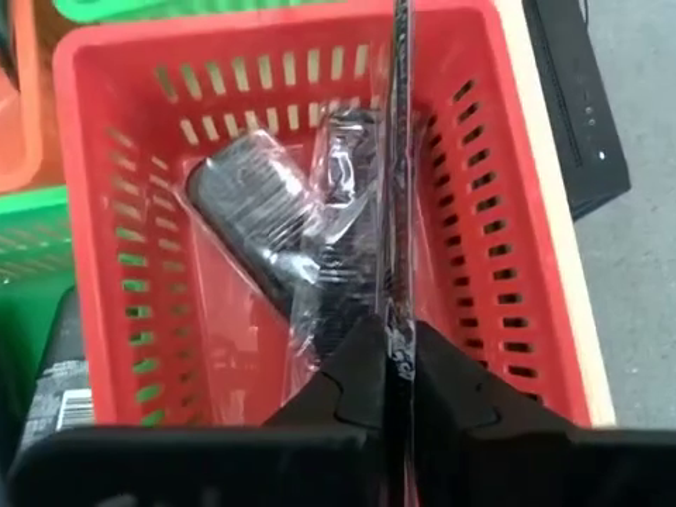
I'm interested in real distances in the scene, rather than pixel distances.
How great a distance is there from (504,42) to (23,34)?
129mm

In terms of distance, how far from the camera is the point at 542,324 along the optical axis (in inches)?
4.61

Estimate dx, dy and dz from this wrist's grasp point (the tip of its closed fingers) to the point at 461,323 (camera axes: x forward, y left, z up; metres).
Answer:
(0.046, -0.029, -0.005)

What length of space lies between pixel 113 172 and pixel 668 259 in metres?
1.156

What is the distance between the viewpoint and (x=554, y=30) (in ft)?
1.769

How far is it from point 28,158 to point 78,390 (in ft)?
0.231

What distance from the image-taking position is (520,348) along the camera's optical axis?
129mm

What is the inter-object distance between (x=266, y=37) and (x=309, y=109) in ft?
0.108

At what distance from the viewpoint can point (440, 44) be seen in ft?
0.423

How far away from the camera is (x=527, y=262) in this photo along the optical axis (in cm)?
12.0

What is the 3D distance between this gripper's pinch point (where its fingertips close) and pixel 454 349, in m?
0.026

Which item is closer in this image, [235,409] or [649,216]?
[235,409]

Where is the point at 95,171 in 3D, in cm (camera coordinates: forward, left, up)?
(11.3, 5.9, 2.0)

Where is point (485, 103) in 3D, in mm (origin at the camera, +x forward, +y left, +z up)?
(126, -41, 42)

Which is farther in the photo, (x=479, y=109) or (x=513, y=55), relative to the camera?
(x=513, y=55)

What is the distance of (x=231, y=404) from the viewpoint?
0.505 feet

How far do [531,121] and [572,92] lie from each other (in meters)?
0.437

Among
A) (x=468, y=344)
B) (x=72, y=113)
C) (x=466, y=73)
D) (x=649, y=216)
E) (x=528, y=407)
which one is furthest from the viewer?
(x=649, y=216)

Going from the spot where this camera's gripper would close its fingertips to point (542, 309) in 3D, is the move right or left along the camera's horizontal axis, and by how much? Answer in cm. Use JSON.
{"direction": "right", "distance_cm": 4.0}

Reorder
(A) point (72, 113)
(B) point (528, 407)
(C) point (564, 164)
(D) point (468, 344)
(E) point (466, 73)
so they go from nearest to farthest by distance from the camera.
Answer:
(B) point (528, 407) → (A) point (72, 113) → (E) point (466, 73) → (D) point (468, 344) → (C) point (564, 164)

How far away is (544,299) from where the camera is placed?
0.116m

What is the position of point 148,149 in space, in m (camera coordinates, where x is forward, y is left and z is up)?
(0.142, 0.059, 0.032)

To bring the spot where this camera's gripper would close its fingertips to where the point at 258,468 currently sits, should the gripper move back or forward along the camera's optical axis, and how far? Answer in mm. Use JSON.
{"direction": "back", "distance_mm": 73}

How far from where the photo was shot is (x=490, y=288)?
0.443ft

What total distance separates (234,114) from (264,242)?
0.042 m

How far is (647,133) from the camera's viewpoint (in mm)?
1003

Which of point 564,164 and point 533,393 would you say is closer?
point 533,393
